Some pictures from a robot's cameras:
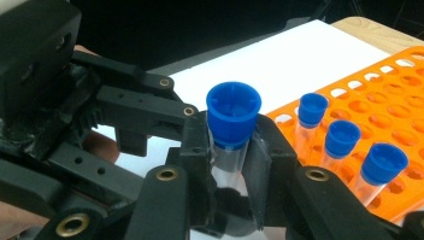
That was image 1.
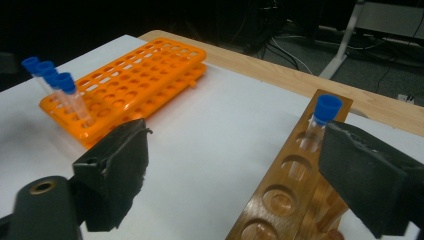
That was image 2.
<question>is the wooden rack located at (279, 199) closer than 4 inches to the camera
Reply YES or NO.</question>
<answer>NO</answer>
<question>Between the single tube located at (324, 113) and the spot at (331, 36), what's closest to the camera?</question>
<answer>the single tube located at (324, 113)</answer>
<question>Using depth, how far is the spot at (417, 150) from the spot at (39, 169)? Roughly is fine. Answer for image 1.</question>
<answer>10 inches</answer>
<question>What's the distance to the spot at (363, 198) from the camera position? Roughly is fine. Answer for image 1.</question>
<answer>6 inches</answer>
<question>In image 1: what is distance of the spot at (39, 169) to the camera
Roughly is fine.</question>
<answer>4 inches</answer>
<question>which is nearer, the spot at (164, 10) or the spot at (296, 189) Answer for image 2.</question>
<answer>the spot at (296, 189)</answer>
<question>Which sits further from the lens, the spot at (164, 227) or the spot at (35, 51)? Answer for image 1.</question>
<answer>the spot at (35, 51)</answer>
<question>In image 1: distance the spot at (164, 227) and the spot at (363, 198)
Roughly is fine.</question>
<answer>6 inches</answer>
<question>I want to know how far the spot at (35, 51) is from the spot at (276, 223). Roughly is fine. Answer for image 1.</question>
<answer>4 inches</answer>
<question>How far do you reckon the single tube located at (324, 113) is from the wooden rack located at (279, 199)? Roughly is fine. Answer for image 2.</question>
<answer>3 inches</answer>
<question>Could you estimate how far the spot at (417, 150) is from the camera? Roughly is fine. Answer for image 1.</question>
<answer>8 inches</answer>
